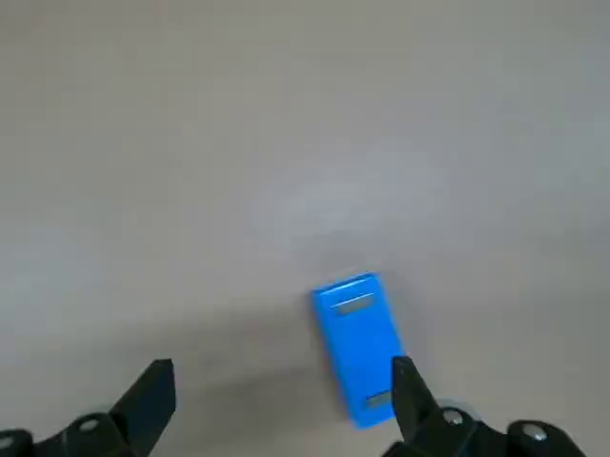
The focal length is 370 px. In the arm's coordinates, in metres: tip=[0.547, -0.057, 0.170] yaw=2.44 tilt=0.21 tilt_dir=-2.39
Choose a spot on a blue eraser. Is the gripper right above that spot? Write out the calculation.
Blue eraser: pixel (353, 309)
Where the gripper would land: (292, 312)
Gap right in the picture ≈ 0.048 m
Gap up in the picture ≈ 0.005 m
Picture right, in the arm's axes = (cos(yaw), sin(yaw)) = (cos(2.44), sin(2.44)) = (-0.764, 0.645)
Picture up, in the arm's axes = (-sin(yaw), cos(yaw)) = (-0.645, -0.764)
Move = gap right · picture right + gap up · picture up = 0.048 · (-0.764, 0.645) + 0.005 · (-0.645, -0.764) = (-0.040, 0.027) m
Goal = tip + move = (0.547, -0.057) + (-0.040, 0.027) = (0.507, -0.030) m
Distance to move = √((-0.040)² + 0.027²) = 0.048 m
Lined up (within 0.02 m)? 0.048 ≥ 0.02, so no
